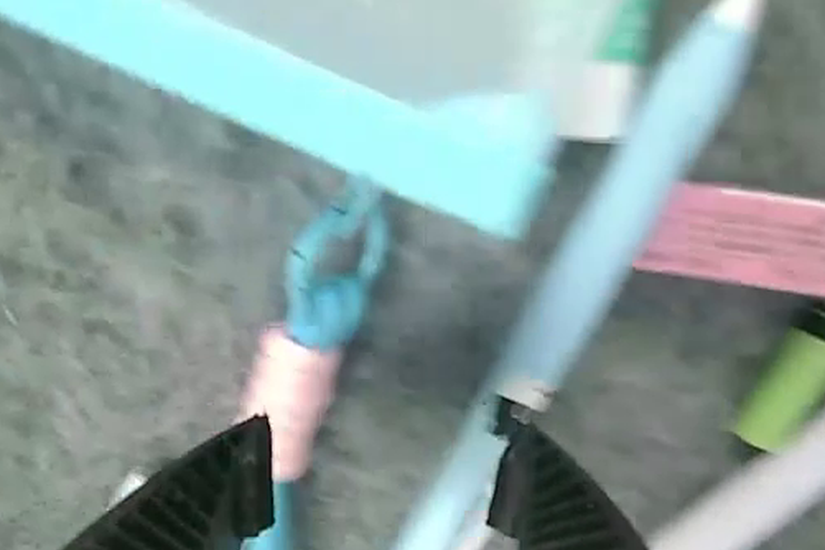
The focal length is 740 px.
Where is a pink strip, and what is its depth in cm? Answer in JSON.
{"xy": [748, 234], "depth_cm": 12.9}
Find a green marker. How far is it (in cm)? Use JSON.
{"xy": [789, 377], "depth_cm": 15.0}
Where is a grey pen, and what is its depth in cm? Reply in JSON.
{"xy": [764, 493], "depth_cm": 15.3}
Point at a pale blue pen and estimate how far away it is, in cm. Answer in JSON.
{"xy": [616, 211], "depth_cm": 12.5}
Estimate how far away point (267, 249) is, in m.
0.144
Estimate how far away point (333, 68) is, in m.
0.134
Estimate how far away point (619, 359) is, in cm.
15.3
